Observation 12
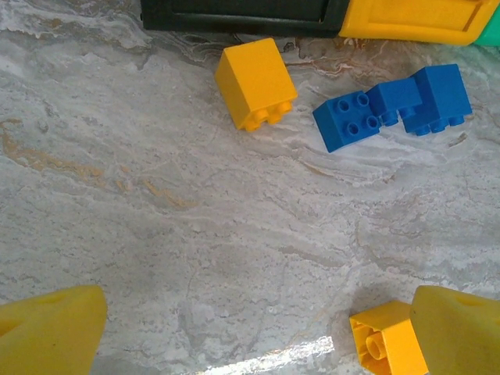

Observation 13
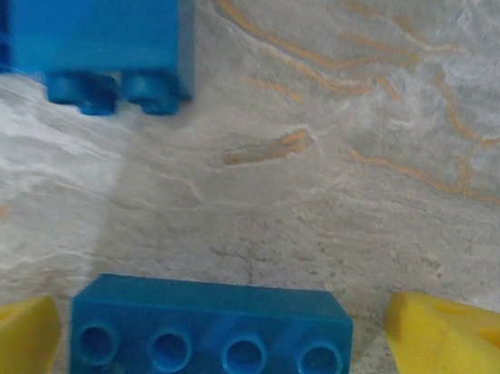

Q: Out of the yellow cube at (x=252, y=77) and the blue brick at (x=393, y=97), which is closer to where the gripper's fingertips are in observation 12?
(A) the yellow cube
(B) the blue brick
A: A
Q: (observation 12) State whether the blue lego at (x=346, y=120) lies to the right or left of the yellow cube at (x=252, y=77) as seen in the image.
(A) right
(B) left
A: A
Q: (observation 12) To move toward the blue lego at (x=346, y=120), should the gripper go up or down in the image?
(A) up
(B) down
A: A
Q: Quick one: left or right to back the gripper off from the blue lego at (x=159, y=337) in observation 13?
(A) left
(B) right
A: B
